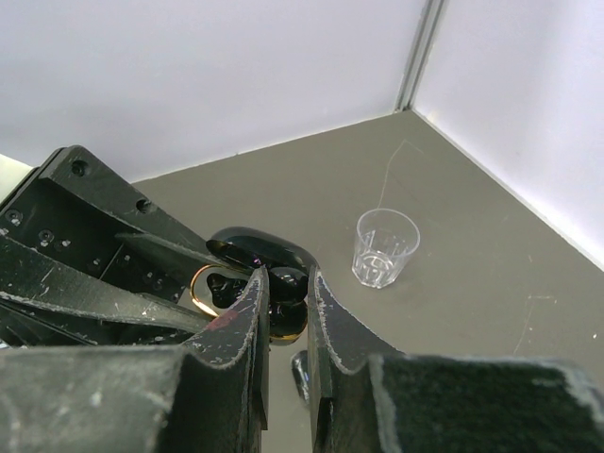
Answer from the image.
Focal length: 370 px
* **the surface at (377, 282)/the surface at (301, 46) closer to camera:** surface at (377, 282)
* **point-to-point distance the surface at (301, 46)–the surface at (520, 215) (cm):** 49.8
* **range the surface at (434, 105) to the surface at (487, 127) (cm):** 14.6
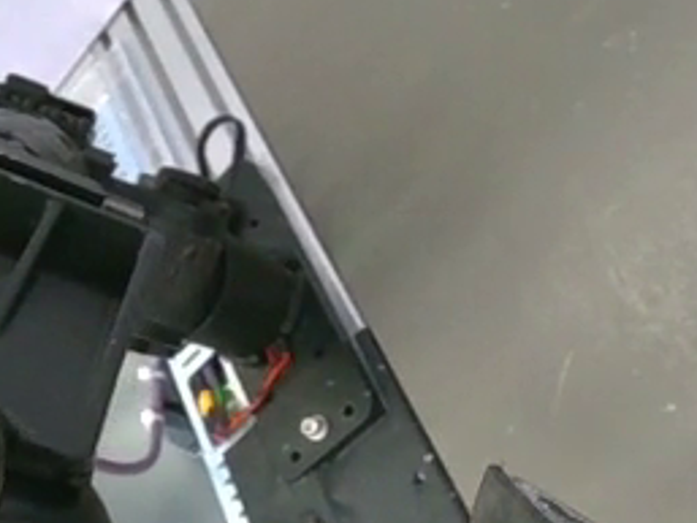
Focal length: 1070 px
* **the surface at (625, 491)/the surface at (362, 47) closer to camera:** surface at (625, 491)
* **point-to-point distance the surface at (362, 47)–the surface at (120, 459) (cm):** 28.9
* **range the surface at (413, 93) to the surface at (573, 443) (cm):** 21.4
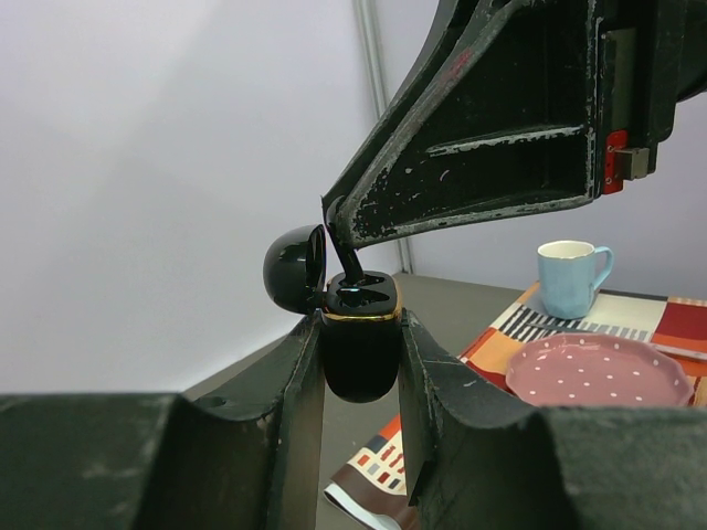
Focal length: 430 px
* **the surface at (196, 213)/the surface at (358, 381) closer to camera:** surface at (358, 381)
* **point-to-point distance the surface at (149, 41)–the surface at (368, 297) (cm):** 69.9
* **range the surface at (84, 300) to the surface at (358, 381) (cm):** 64.1
